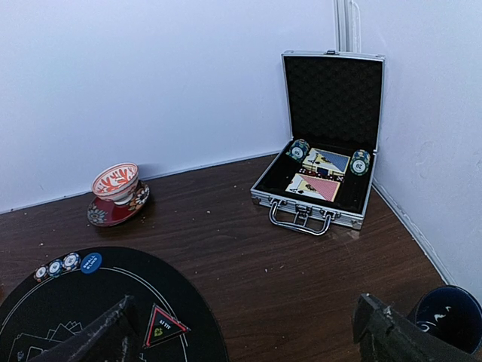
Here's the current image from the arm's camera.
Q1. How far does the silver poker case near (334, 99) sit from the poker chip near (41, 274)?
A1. Taking depth into account, the poker chip near (41, 274) and the silver poker case near (334, 99) are 693 mm apart.

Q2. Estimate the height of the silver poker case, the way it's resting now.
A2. As it sits, the silver poker case is 236 mm tall.

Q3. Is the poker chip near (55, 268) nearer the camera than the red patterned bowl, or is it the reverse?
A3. Weighing the poker chip near (55, 268) against the red patterned bowl for camera distance, the nearer is the poker chip.

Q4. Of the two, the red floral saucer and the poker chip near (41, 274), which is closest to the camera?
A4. In this photo, of the red floral saucer and the poker chip near (41, 274), the one closer to the camera is the poker chip.

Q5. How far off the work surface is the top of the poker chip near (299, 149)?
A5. The top of the poker chip near (299, 149) is 44 mm above the work surface.

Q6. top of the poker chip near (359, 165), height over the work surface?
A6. Measured up from the work surface, the highest point of the poker chip near (359, 165) is at 44 mm.

